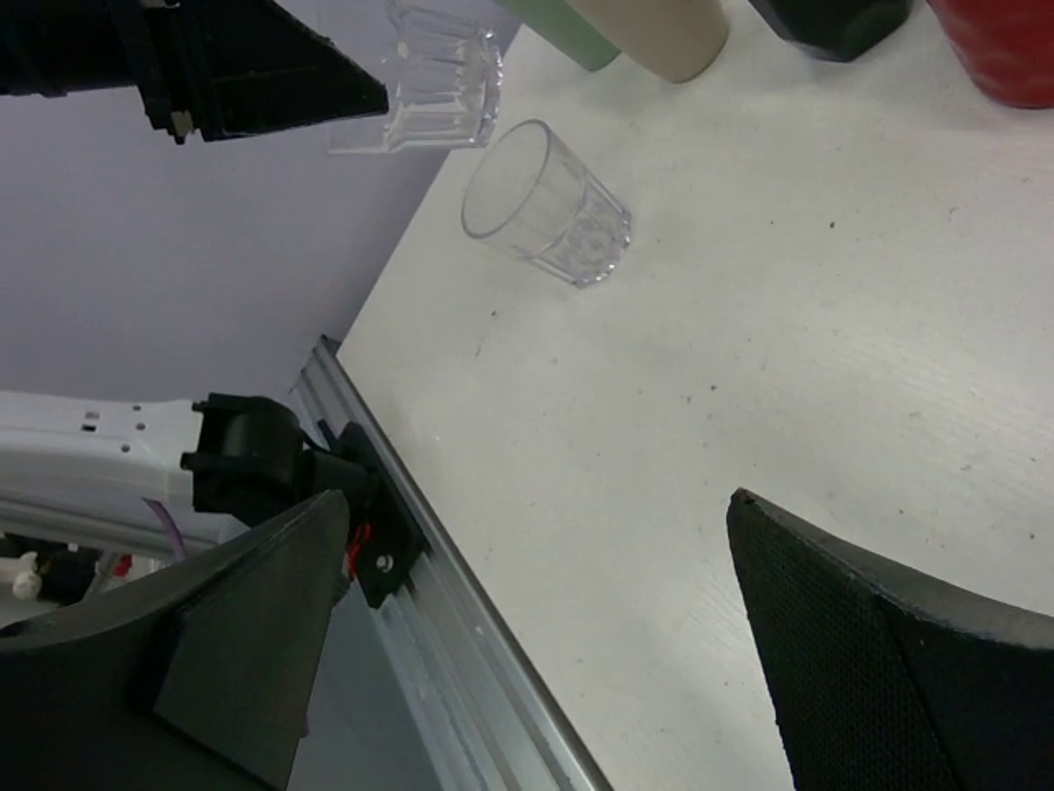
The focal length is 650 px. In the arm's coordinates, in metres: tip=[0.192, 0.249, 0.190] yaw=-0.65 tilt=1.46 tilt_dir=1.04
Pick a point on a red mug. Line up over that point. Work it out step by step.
Red mug: pixel (1000, 37)
Going straight down, the gripper lands at: (859, 609)
Error right in the picture ≈ 0.121 m
Error up in the picture ≈ 0.185 m
Picture right, in the arm's axes = (cos(yaw), sin(yaw)) = (cos(-0.65), sin(-0.65)) = (0.796, -0.605)
Picture up, in the arm's axes = (-sin(yaw), cos(yaw)) = (0.605, 0.796)
Move = error right × picture right + error up × picture up = 0.121 × (0.796, -0.605) + 0.185 × (0.605, 0.796) = (0.208, 0.074) m
New position = tip + move = (0.192, 0.249) + (0.208, 0.074) = (0.400, 0.323) m
Distance to move = √(0.208² + 0.074²) = 0.221 m
Already lined up (within 0.02 m)? 0.221 ≥ 0.02, so no
